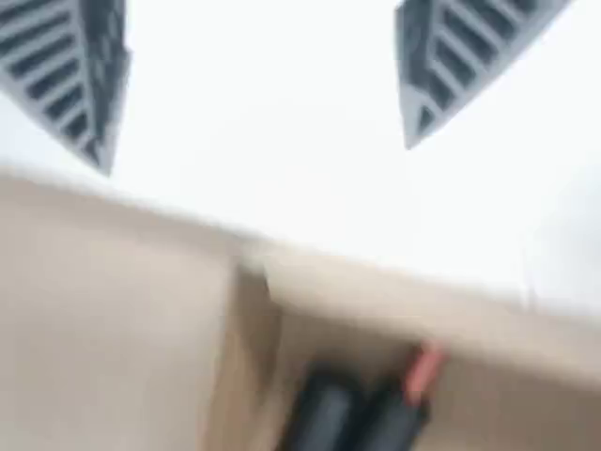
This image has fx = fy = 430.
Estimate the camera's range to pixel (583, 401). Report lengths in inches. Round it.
9 inches
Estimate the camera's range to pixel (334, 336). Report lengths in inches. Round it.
10 inches
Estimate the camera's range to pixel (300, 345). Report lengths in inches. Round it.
10 inches
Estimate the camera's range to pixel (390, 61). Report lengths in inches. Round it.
11 inches
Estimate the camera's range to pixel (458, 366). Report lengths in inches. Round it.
9 inches
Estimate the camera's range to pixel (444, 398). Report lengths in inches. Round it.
9 inches
